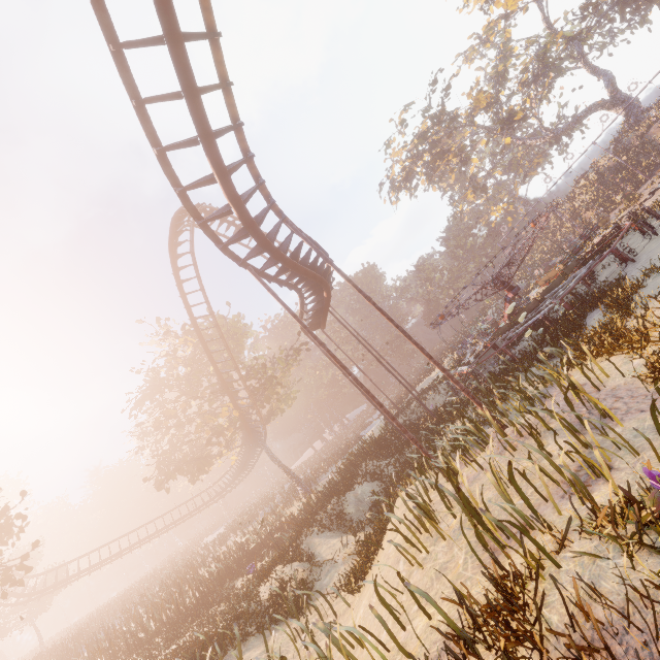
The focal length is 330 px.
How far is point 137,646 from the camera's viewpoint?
16.8 m

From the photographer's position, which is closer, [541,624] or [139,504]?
[541,624]

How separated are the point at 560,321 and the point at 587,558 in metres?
12.5

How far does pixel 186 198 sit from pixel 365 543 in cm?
1243

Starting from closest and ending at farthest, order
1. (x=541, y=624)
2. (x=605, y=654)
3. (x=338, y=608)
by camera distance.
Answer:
(x=605, y=654)
(x=541, y=624)
(x=338, y=608)

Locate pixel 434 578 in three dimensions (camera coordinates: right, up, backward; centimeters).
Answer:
(177, -419, -557)

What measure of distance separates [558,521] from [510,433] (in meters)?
3.94

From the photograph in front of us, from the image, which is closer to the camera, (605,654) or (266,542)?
(605,654)

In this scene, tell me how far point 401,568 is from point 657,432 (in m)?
5.06

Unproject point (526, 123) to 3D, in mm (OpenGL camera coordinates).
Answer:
(37077, 39023, -62281)

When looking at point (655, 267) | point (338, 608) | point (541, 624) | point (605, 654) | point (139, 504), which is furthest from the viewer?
point (139, 504)

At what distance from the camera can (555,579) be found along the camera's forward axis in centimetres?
311

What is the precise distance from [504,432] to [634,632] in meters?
5.88

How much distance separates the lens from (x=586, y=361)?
9555 mm

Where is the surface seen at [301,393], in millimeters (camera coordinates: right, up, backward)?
(-5989, -13393, -69688)

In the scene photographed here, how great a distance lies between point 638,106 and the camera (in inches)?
1489

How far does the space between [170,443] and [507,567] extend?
30836 mm

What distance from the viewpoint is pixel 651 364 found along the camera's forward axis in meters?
6.78

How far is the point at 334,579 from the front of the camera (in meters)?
11.0

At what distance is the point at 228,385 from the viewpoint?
26.1 metres

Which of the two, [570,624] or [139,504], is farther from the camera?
[139,504]

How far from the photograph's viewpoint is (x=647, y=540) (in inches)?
127

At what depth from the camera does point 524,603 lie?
3.39m
